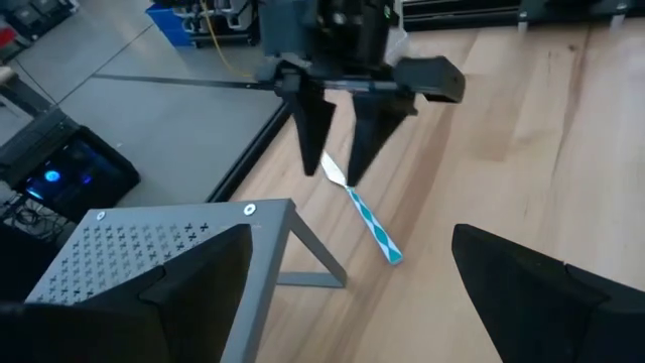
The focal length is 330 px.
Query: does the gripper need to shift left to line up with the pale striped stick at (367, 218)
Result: No.
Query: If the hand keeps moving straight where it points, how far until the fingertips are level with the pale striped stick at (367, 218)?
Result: 24.5 centimetres.
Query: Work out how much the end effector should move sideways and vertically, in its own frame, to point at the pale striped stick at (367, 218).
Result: Right: 3.7 centimetres, down: 11.0 centimetres.
